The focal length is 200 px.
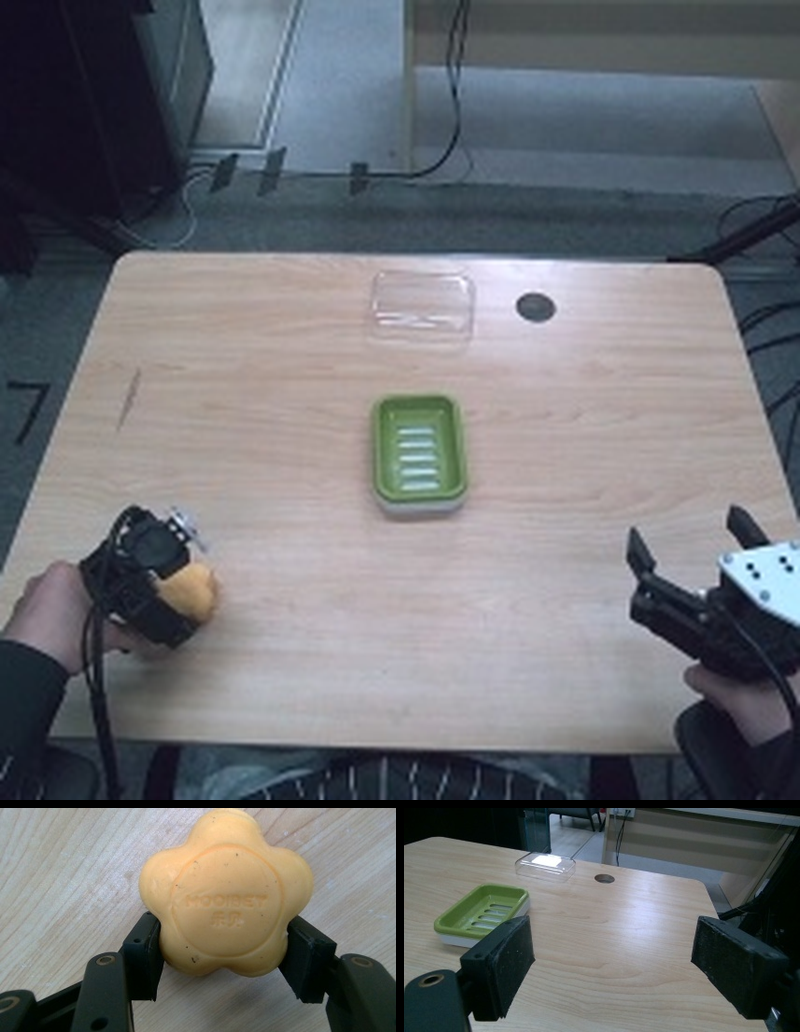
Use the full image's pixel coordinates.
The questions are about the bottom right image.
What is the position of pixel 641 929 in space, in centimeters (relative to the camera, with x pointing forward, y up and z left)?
(35.0, -1.7, -6.9)

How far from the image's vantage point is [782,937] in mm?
1117

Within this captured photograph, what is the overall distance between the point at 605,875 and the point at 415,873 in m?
0.420

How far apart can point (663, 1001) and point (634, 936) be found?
0.383 feet

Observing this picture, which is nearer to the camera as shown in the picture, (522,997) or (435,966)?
(522,997)

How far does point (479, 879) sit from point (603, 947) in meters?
0.322

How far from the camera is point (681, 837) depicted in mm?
1271

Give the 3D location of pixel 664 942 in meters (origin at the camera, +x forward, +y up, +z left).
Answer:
(0.330, -0.038, -0.103)

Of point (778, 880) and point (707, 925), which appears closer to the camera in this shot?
point (707, 925)

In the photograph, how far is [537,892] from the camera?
417 mm

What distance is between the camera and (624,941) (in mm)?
323

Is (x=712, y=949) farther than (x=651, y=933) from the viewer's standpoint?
No

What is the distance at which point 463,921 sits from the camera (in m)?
0.309

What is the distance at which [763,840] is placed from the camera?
1.195m

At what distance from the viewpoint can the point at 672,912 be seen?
0.398 m

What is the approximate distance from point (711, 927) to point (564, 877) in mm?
409

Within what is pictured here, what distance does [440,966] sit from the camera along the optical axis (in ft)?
0.844
